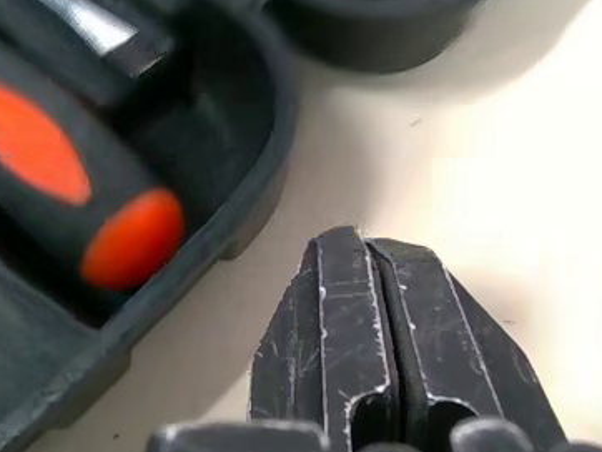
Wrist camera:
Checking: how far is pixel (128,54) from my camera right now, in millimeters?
137

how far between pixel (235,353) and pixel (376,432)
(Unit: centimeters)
6.5

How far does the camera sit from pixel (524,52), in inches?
5.7

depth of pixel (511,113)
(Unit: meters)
0.139

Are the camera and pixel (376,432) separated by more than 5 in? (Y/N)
N

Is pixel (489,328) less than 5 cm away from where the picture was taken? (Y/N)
N

